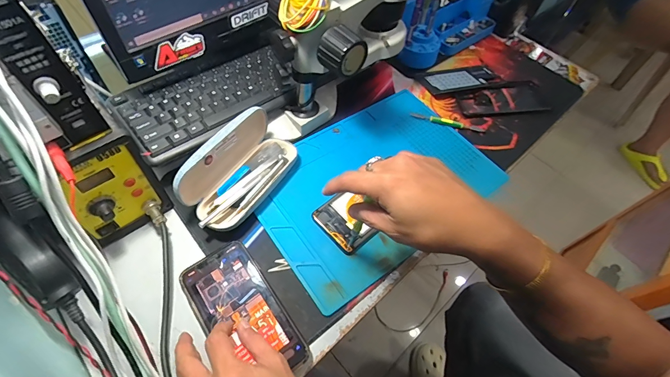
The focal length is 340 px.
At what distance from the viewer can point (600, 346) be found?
289mm

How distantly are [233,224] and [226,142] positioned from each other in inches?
4.47

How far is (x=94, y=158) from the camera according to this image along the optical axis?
0.324 metres

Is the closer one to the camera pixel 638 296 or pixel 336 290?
pixel 336 290

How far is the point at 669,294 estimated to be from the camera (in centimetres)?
51.3

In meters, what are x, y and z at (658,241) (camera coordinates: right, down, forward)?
(0.802, 0.131, 0.835)

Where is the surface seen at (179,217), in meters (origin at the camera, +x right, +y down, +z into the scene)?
(-0.201, 0.037, 0.432)

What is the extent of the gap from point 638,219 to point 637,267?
0.140m

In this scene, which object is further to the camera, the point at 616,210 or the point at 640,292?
the point at 616,210

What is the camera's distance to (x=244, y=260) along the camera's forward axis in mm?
396

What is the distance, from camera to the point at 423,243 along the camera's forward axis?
0.269 meters

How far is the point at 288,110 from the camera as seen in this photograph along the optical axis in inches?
20.02

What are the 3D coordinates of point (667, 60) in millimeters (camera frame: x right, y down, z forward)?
(1696, -653, 1716)

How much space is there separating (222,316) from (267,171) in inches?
7.49

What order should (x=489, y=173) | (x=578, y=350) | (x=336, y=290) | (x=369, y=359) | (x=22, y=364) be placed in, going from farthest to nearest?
(x=369, y=359) → (x=489, y=173) → (x=336, y=290) → (x=578, y=350) → (x=22, y=364)

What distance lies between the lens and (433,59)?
2.025 ft

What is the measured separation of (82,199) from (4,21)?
17.7 centimetres

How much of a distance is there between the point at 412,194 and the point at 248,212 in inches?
8.85

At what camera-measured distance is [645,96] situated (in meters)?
1.735

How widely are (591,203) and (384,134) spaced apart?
1452mm

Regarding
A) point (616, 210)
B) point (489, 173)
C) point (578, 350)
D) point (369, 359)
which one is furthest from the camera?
point (616, 210)

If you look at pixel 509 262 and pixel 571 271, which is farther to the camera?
pixel 571 271

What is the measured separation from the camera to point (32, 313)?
0.309 m
